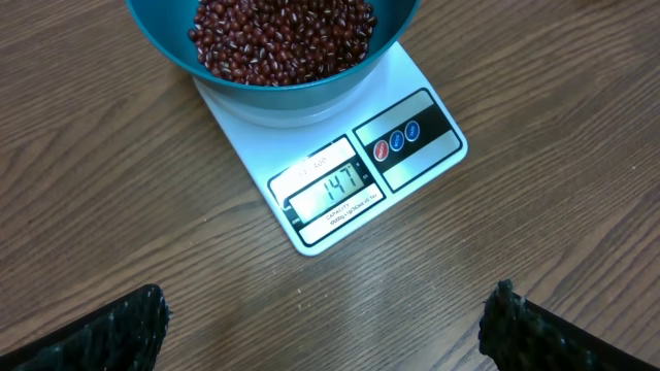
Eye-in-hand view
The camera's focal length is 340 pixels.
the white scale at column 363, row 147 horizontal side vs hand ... Right
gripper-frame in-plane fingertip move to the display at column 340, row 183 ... Right by 0.007 m / down by 0.032 m
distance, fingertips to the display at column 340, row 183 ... 0.151 m
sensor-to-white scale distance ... 0.246 m
